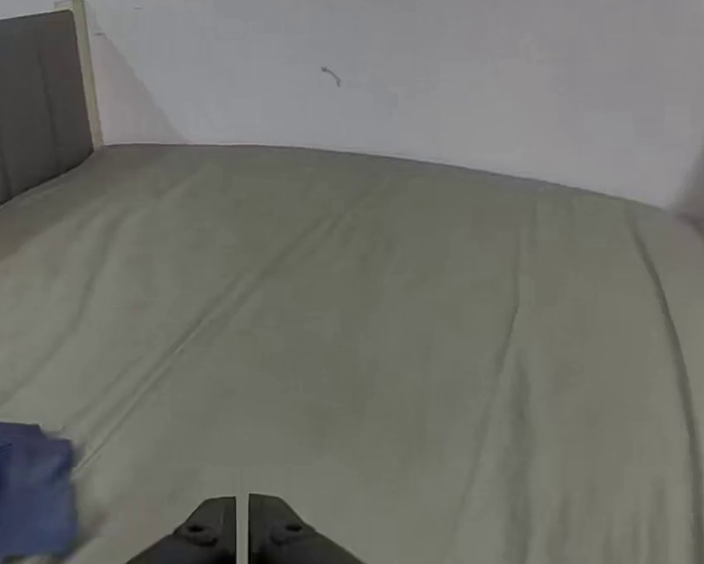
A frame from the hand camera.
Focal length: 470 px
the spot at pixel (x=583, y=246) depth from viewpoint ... 27 in
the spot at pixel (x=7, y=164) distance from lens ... 29 in
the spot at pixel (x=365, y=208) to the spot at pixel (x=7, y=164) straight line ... 27 in
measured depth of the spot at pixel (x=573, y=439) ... 15 in
